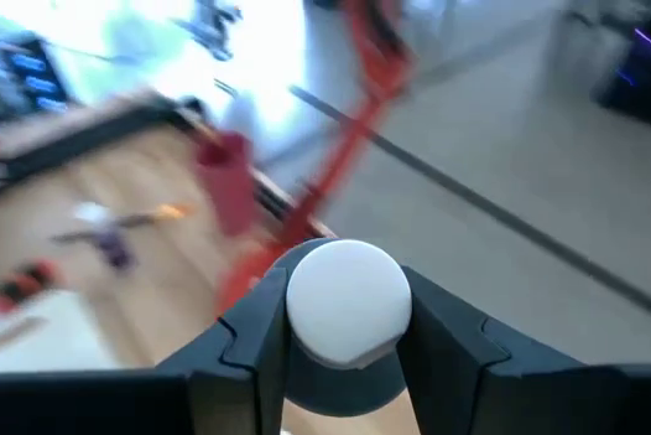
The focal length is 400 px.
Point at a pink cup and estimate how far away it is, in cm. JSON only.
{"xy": [232, 153], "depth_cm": 50.4}
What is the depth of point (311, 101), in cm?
238.4
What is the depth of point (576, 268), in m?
1.493
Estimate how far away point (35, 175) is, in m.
0.653
